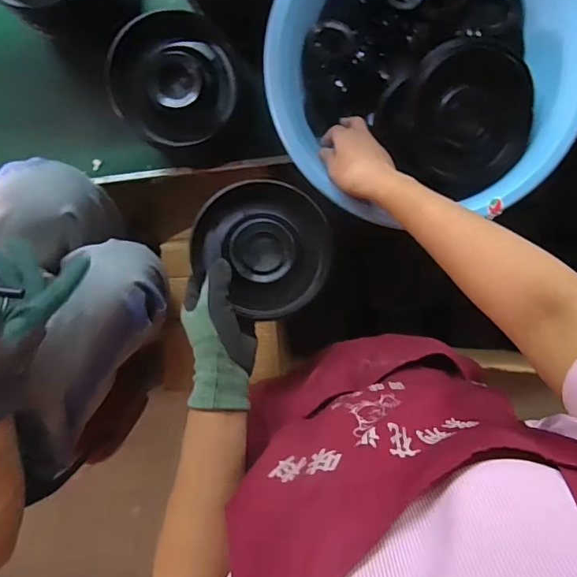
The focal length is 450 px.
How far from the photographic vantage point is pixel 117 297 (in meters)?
0.585

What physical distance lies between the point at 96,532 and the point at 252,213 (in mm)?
1481

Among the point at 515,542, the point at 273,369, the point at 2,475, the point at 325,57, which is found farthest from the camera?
the point at 273,369

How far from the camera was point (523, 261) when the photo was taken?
35.7 cm

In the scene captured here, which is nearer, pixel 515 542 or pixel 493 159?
pixel 515 542

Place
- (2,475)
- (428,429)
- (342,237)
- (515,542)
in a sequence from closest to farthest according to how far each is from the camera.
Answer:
(515,542) < (428,429) < (2,475) < (342,237)

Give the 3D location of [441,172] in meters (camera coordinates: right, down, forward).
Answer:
(0.194, -0.147, 0.554)

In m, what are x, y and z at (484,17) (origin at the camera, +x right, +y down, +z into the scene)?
(0.260, -0.357, 0.576)

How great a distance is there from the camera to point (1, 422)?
521 mm

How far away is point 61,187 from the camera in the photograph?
23.28 inches

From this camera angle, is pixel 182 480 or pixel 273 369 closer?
pixel 182 480

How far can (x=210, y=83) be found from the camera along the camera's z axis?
1.846ft

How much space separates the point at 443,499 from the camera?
0.234 meters

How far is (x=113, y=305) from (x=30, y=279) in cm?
9.8

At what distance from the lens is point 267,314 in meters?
0.494

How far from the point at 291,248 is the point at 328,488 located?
287 mm

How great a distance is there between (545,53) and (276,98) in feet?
1.133

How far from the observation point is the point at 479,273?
0.385m

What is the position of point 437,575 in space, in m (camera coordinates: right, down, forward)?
(0.069, 0.132, 0.203)

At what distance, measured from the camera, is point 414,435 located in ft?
1.151

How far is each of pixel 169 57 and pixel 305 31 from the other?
0.171 meters

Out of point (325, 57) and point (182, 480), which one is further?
point (325, 57)

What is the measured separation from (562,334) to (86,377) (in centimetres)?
57.6
